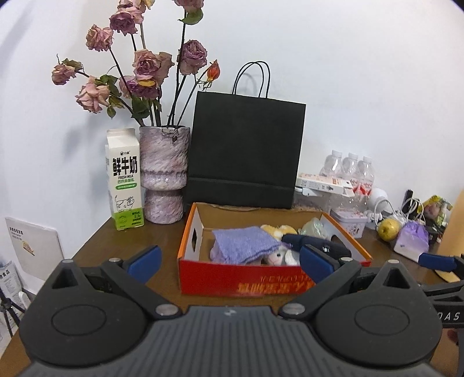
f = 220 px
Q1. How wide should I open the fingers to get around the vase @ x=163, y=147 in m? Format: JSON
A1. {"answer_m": 0.110}

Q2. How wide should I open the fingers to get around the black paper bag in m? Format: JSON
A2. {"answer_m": 0.249}

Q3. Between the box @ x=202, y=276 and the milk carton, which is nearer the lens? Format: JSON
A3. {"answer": "box"}

